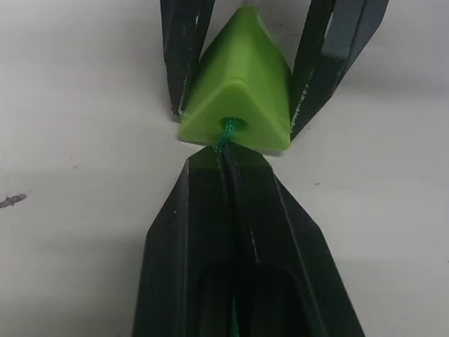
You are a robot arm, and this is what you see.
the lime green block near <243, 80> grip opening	0.027 m
